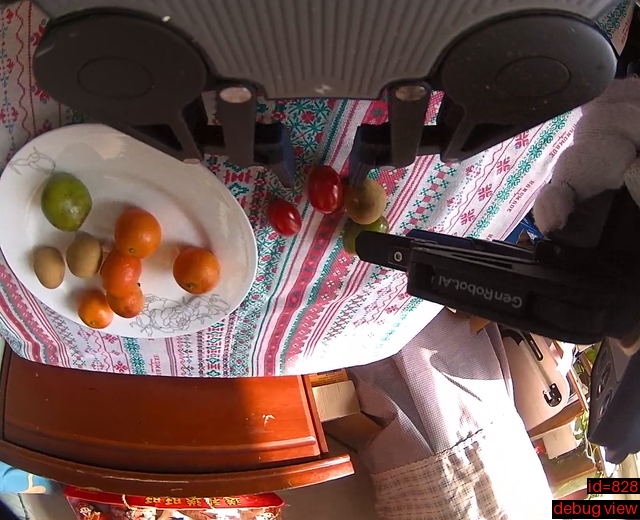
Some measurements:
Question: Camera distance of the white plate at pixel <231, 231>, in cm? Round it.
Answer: 17 cm

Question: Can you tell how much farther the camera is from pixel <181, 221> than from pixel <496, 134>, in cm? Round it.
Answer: 10 cm

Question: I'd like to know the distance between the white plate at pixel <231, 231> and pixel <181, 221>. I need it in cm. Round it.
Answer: 3 cm

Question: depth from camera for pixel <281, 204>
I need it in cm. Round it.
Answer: 18 cm

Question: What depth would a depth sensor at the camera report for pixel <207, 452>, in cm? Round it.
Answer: 27 cm

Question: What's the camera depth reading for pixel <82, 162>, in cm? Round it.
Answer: 11 cm

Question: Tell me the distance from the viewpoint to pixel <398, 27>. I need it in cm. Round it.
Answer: 4 cm

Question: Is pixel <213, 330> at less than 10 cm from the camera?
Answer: No

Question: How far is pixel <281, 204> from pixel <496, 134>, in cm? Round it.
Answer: 13 cm

